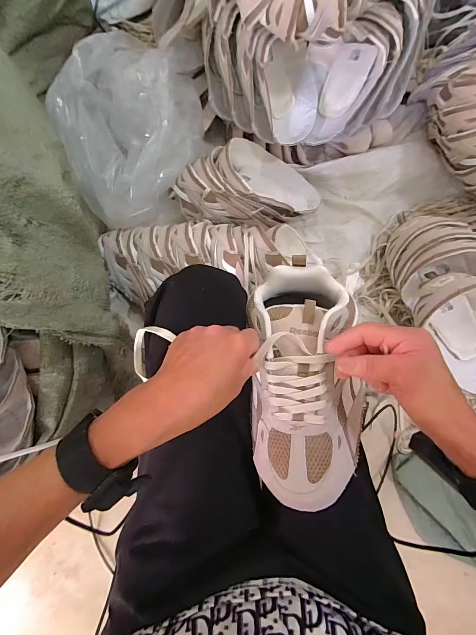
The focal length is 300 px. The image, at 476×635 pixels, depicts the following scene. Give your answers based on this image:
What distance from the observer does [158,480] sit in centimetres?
32.1

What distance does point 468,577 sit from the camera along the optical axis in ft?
2.158

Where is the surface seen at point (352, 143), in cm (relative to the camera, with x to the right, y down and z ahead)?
(25.6, -39.1, 68.0)

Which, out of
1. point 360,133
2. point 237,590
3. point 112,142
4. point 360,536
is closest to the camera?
point 237,590

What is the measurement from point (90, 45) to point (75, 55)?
0.180ft

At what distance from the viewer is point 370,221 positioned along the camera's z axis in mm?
713

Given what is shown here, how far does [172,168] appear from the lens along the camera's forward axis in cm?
63.0

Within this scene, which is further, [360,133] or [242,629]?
[360,133]

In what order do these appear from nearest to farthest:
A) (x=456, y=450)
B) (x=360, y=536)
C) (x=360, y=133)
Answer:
(x=456, y=450), (x=360, y=536), (x=360, y=133)

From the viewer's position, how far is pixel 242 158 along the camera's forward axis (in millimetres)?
699

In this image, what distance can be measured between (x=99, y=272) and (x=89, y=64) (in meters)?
0.425

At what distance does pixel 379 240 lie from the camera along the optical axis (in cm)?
68.7

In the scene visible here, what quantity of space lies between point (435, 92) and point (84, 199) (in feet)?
2.432

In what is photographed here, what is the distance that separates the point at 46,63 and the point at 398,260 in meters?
0.938

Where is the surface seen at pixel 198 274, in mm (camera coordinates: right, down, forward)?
(-43, -47, 334)

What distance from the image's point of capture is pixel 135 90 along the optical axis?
0.525m

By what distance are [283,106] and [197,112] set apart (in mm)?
182

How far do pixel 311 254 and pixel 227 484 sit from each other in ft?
1.766

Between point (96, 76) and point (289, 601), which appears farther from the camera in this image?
point (96, 76)

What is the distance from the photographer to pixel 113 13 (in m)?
0.843

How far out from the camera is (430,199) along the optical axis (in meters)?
0.733

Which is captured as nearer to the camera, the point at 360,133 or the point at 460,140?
the point at 460,140

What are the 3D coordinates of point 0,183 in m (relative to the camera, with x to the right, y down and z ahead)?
(-0.293, -0.166, 0.374)
